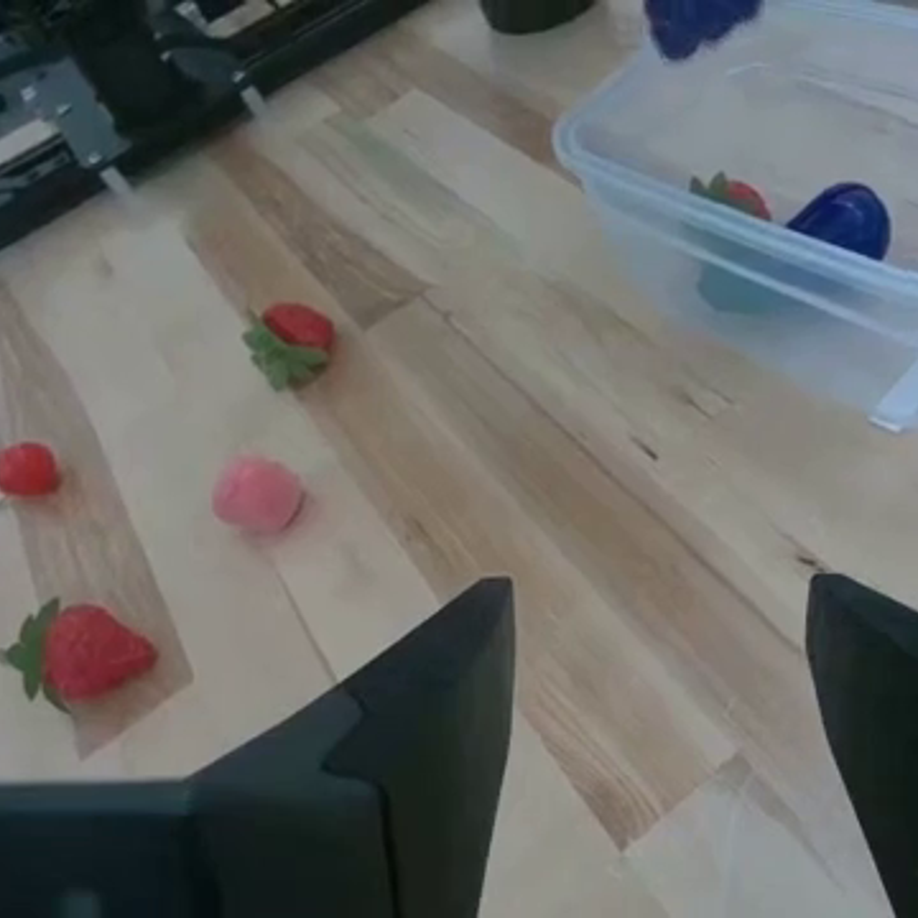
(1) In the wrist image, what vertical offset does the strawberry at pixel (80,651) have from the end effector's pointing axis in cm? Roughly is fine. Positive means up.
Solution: -11
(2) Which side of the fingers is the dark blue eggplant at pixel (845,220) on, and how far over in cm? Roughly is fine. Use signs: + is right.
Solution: 9
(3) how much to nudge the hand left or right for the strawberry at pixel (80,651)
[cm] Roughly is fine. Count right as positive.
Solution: -19
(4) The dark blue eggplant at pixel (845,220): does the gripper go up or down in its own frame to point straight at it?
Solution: up
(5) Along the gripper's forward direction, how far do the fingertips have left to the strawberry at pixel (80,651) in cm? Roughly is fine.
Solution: 15
